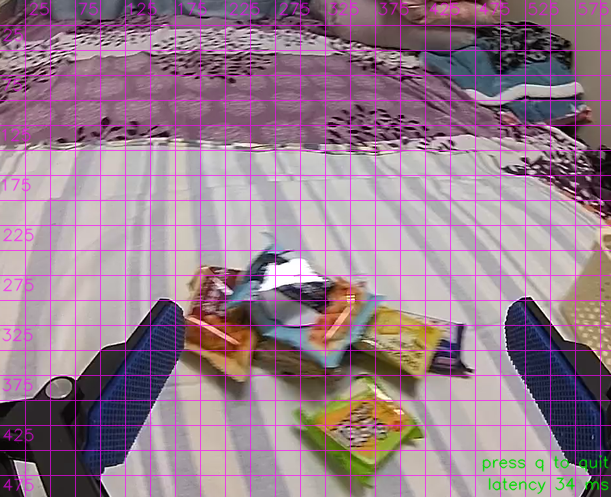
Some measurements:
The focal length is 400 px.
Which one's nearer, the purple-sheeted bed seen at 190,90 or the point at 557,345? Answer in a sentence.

Of the purple-sheeted bed seen at 190,90 and the point at 557,345, the lower depth value goes to the point at 557,345.

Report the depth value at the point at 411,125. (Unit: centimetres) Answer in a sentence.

Looking through the camera, the point at 411,125 is about 88.8cm away.

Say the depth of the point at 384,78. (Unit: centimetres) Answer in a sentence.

The camera sees the point at 384,78 at a depth of 107.4cm.

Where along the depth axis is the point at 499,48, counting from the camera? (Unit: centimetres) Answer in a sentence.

The estimated depth of the point at 499,48 from the camera is 111.5cm.

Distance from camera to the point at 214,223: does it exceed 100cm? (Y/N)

N

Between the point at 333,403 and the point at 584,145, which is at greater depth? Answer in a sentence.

From the camera's viewpoint, the farther of the point at 333,403 and the point at 584,145 is the point at 584,145.

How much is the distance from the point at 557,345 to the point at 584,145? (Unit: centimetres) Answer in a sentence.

The vector from the point at 557,345 to the point at 584,145 has a length of 132.6cm.

